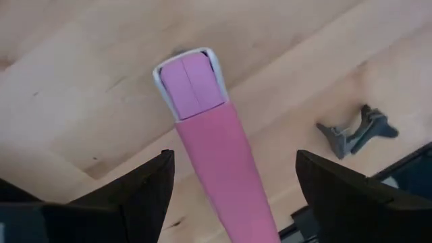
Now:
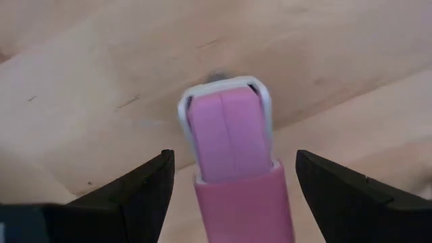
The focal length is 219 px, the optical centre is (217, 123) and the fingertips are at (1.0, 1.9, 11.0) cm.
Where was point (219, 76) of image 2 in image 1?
[180, 52]
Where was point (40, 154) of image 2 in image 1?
[49, 141]
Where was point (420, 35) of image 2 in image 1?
out of view
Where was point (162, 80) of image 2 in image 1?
[138, 62]
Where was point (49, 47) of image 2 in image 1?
[44, 48]
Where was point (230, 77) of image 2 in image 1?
[187, 50]
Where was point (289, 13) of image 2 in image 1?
out of view
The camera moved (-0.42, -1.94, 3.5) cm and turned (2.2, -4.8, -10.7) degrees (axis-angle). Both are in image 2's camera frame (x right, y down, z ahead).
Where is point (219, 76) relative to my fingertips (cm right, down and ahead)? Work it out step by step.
Match in image 1: (180, 52)
Lens distortion: small
Without the rotation = (180, 52) rotated by (-2.2, 4.8, 10.7) degrees = (212, 58)
Shift in y = 58 − 76 = -18 px
Pixels from centre = 58 − 123 = -65 px
Depth = (focal length × move down − pixels from centre × move ahead) / shift = (219 × (-1.94) − (-65) × 3.5) / (-18) = (-424.86 − (-227.5)) / (-18) = -197.36 / (-18) = 11.0 cm
Right of the camera = (x − centre x) × depth / focal length = (219 − 217) × 11.0 / 219 = 0.1 cm
Down from the camera = (y − centre y) × depth / focal length = (76 − 123) × 11.0 / 219 = -2.4 cm
Offset = (right, down, depth) − fingertips = (0.1, -2.4, 11.0) − (1.0, 1.9, 11.0) = (-0.9, -4.3, 0.0) cm
Between the fingers? no
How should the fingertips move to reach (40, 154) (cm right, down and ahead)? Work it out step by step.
Match in image 1: (49, 141)
Lens distortion: small
Without the rotation = (49, 141) rotated by (-2.2, 4.8, 10.7) degrees = (75, 120)
Shift in x = 75 − 40 = 35 px
Pixels from centre = 75 − 217 = -142 px
Depth = (focal length × move right − pixels from centre × move ahead) / shift = (219 × (-0.42) − (-142) × 3.5) / 35 = (-91.98 − (-497)) / 35 = 405.02 / 35 = 11.6 cm
Right of the camera = (x − centre x) × depth / focal length = (40 − 217) × 11.6 / 219 = -9.4 cm
Down from the camera = (y − centre y) × depth / focal length = (154 − 123) × 11.6 / 219 = 1.6 cm
Offset = (right, down, depth) − fingertips = (-9.4, 1.6, 11.6) − (1.0, 1.9, 11.0) = (-10.4, -0.3, 0.6) cm
Between the fingers? no
